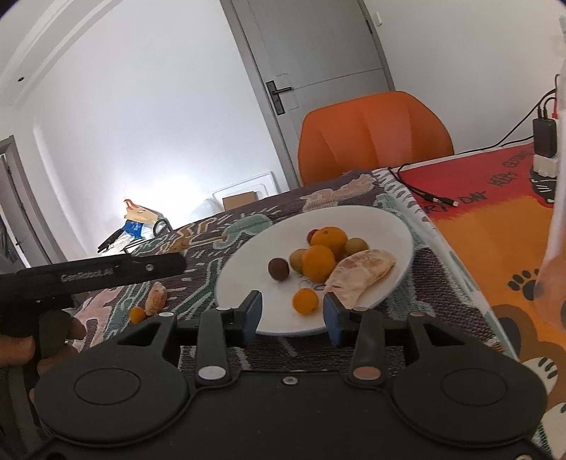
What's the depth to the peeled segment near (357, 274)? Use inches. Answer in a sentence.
From where the picture was taken, the peeled segment near (357, 274) is about 9 inches away.

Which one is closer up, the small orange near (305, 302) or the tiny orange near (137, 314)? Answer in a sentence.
Between the tiny orange near (137, 314) and the small orange near (305, 302), the nearer to the camera turns out to be the small orange.

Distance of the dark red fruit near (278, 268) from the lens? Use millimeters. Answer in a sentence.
The z-distance from the camera to the dark red fruit near (278, 268) is 289 millimeters.

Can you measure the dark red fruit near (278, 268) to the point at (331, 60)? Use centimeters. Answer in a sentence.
The real-world distance between the dark red fruit near (278, 268) and the point at (331, 60) is approximately 161 centimeters.

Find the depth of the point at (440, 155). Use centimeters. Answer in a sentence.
In camera coordinates, the point at (440, 155) has a depth of 65 centimeters.

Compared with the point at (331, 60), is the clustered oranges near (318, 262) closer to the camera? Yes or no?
Yes

